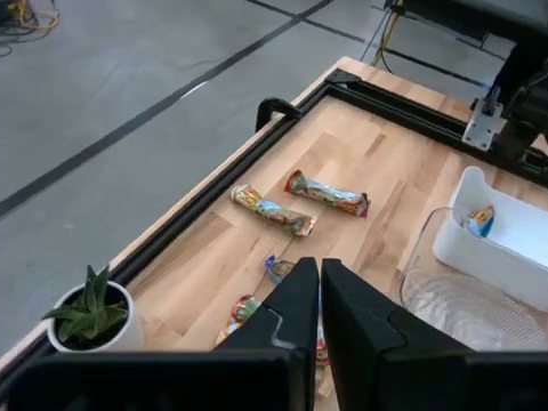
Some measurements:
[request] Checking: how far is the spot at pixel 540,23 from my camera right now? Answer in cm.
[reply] approx. 77.8 centimetres
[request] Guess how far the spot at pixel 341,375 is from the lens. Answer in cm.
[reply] approx. 8.0 centimetres
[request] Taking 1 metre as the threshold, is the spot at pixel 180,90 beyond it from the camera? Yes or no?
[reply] yes
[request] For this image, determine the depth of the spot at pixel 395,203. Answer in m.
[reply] approx. 0.586 metres
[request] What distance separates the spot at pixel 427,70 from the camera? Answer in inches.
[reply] approx. 106.5 inches
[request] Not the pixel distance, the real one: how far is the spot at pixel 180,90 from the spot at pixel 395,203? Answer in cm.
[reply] approx. 193.6 centimetres
